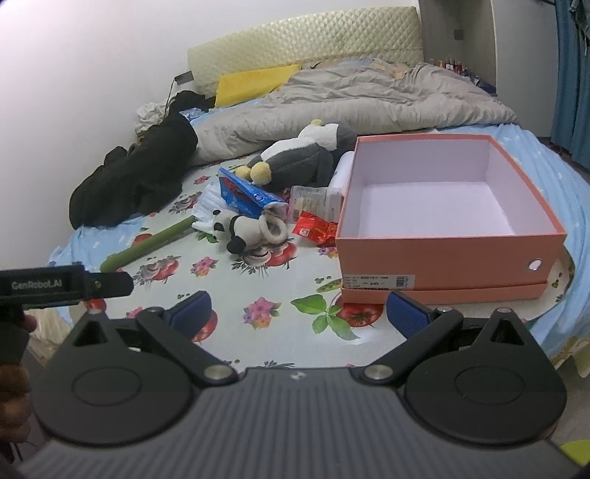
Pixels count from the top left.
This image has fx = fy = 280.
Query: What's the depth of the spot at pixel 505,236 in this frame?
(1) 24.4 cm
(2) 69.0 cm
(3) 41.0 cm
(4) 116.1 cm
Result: (1) 24.4 cm
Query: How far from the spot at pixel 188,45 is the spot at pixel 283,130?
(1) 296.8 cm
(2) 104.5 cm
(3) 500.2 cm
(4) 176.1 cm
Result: (4) 176.1 cm
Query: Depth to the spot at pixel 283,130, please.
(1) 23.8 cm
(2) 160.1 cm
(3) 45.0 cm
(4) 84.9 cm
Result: (4) 84.9 cm
